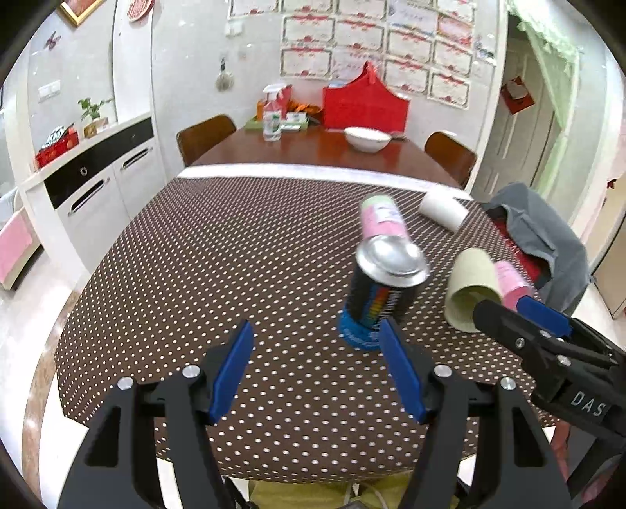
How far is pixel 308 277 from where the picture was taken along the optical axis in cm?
31.8

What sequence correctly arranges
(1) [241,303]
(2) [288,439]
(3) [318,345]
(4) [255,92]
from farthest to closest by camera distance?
(4) [255,92] > (1) [241,303] > (3) [318,345] > (2) [288,439]

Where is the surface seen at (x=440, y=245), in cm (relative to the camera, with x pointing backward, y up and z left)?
(-38.8, 2.9, -22.4)

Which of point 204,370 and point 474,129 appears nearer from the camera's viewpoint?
point 204,370

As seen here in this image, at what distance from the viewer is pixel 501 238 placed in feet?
1.411

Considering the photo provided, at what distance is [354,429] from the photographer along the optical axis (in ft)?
0.599

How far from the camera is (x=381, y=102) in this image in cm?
92.3

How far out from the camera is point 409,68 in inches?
36.22

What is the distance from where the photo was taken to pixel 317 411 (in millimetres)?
195

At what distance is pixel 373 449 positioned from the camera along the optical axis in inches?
6.51

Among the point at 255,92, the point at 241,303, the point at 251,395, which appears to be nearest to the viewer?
the point at 251,395

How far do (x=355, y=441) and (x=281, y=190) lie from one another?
45.6 centimetres

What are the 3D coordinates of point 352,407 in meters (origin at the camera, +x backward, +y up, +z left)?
(-0.198, -0.139, -0.036)

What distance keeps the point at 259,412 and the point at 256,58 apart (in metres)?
1.450

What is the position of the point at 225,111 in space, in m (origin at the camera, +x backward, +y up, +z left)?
(-1.125, 0.869, 0.517)

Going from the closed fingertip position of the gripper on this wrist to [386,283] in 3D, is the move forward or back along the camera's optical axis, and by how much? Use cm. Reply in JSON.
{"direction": "forward", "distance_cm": 4.4}

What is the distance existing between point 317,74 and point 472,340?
52.50 inches

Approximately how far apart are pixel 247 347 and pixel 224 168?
595 millimetres

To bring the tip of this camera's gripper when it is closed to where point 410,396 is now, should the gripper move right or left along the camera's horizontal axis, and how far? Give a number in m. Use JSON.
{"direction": "right", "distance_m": 0.034}

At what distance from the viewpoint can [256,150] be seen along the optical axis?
70.1cm

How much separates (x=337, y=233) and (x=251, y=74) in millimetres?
1201

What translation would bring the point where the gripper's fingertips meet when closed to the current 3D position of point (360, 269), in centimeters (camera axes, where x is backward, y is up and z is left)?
(-5.9, 2.9, -3.6)

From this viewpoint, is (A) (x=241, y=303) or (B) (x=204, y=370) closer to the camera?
(B) (x=204, y=370)

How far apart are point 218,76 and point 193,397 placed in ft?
4.914

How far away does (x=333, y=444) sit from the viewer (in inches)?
6.73

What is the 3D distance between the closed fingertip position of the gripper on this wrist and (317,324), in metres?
0.141

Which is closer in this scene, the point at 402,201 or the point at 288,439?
the point at 288,439
